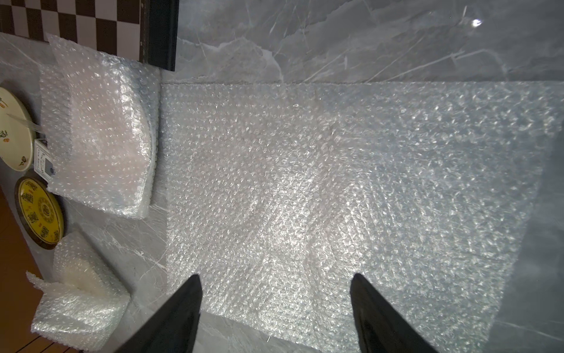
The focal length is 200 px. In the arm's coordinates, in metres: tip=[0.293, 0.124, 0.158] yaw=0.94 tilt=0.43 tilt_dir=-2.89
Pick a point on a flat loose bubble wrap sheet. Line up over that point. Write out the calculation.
Flat loose bubble wrap sheet: at (335, 183)
Spot straight below the gripper: (320, 194)
Gap right in the picture ≈ 0.016 m
Gap up in the picture ≈ 0.013 m
Picture right, in the arm's axes = (cos(yaw), sin(yaw)) = (cos(0.94), sin(0.94)) = (0.590, 0.808)
Picture up, in the arm's axes = (-sin(yaw), cos(yaw)) = (-0.808, 0.590)
Move = gap right × picture right + gap up × picture up = 0.016 × (0.590, 0.808) + 0.013 × (-0.808, 0.590) = (-0.001, 0.021) m
Target = tip + move = (0.293, 0.124) + (-0.001, 0.021) = (0.292, 0.145) m
Length of the move = √((-0.001)² + 0.021²) = 0.021 m
Lined up before moving (within 0.02 m)? 0.021 ≥ 0.02, so no
